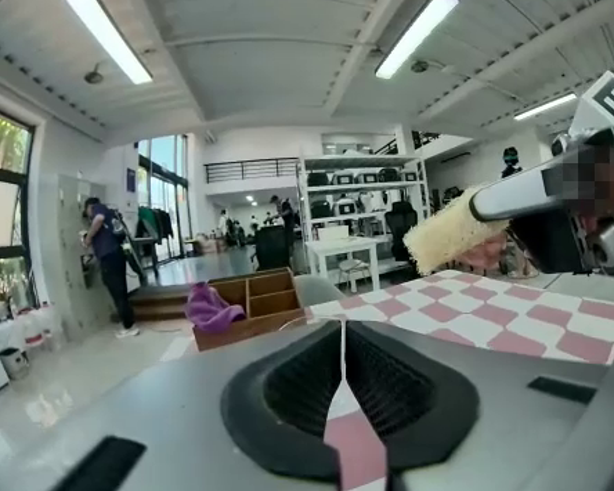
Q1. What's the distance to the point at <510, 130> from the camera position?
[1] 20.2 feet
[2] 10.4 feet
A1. 2

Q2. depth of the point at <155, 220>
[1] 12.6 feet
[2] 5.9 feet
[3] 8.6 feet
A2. 1

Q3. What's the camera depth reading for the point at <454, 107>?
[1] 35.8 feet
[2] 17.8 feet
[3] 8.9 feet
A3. 3

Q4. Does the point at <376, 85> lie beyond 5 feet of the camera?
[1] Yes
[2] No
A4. 1

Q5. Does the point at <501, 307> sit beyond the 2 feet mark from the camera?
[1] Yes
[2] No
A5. 2

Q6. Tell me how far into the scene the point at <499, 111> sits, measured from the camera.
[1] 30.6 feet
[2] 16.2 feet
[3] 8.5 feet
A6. 3

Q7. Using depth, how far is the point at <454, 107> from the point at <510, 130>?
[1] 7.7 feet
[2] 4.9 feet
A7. 1

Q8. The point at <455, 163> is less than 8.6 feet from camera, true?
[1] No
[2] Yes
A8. 1

